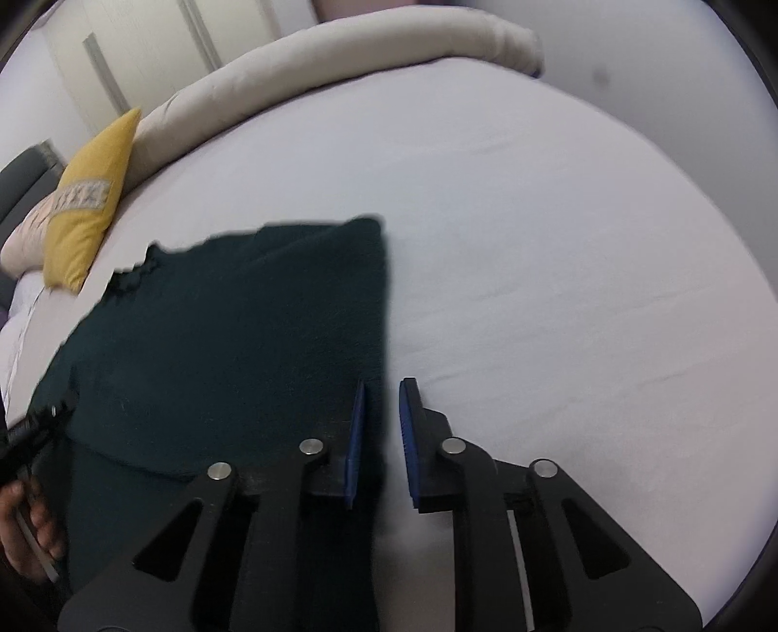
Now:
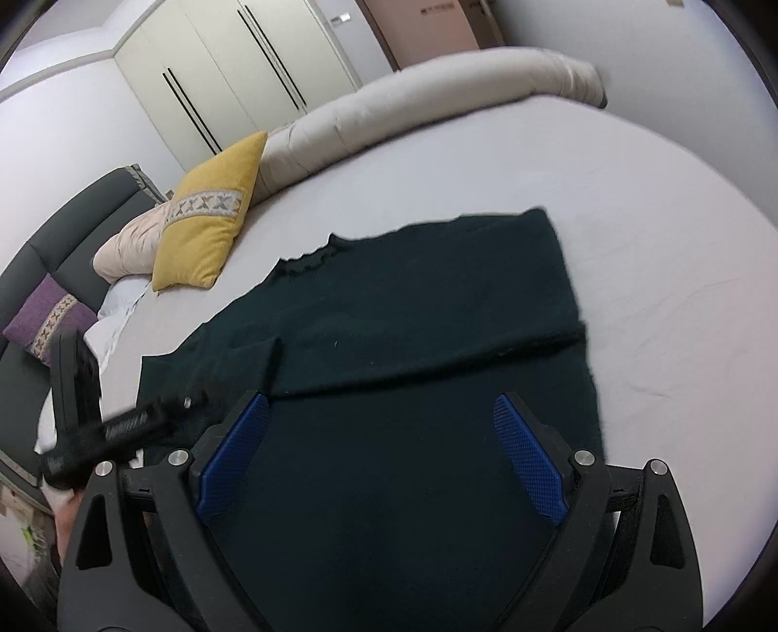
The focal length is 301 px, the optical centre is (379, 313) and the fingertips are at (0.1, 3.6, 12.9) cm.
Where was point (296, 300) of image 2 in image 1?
[113, 331]
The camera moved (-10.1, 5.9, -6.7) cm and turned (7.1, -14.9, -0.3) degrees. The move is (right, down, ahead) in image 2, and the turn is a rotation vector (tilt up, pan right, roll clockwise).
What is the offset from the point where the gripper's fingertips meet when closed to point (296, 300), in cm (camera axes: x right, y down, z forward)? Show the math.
Same point in image 1: (113, 331)
Lens distortion: too large to triangulate
Depth by eye ≈ 30.5 cm
Right of the camera ≈ -8.7 cm
Down from the camera ≈ -1.4 cm
From the fingertips = (right, down, depth) − fingertips = (-8.7, -1.4, 30.5) − (0.1, 3.6, 12.9) = (-8.8, -5.0, 17.6) cm
Between the fingers? no
